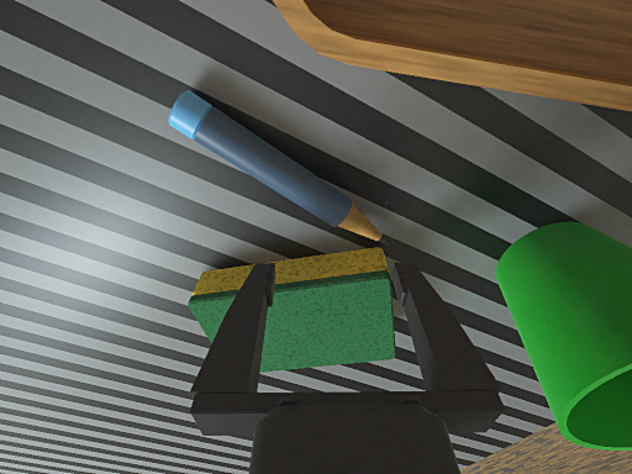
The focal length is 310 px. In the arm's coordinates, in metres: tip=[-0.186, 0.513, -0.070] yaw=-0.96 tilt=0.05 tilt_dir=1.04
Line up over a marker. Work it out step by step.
Marker: pixel (267, 164)
Where the gripper would land: (332, 240)
Error right in the image: about -0.029 m
Error up in the image: about 0.049 m
Image right, in the arm's axes = (cos(yaw), sin(yaw)) = (cos(-0.96), sin(-0.96)) = (0.574, -0.819)
Image up, in the arm's axes = (-sin(yaw), cos(yaw)) = (0.819, 0.574)
Move = error right * image right + error up * image up = -0.029 * (0.574, -0.819) + 0.049 * (0.819, 0.574) = (0.023, 0.052) m
Goal = tip + move = (-0.186, 0.513) + (0.023, 0.052) = (-0.163, 0.565) m
Distance to move = sqrt(0.023^2 + 0.052^2) = 0.057 m
Already lined up (within 0.02 m)? 0.057 >= 0.02, so no
